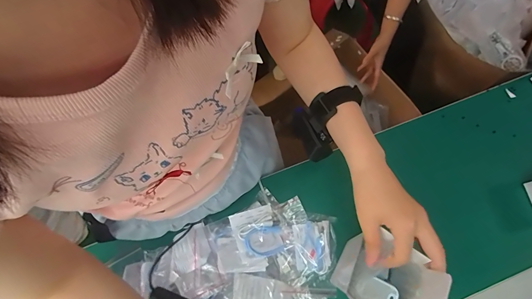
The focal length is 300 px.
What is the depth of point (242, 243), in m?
0.469
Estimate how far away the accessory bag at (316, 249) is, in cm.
49.2
